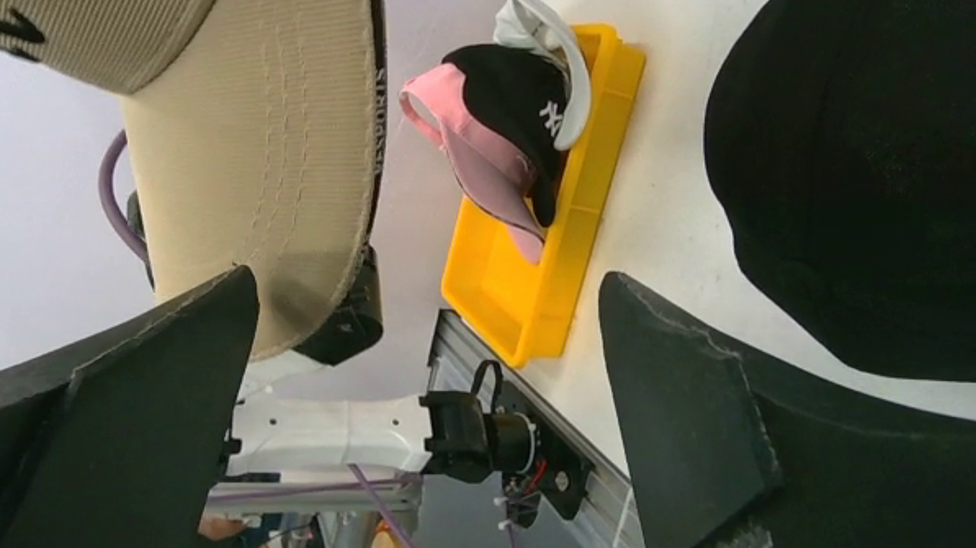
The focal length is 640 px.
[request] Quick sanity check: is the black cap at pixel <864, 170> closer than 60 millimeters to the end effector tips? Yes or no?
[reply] No
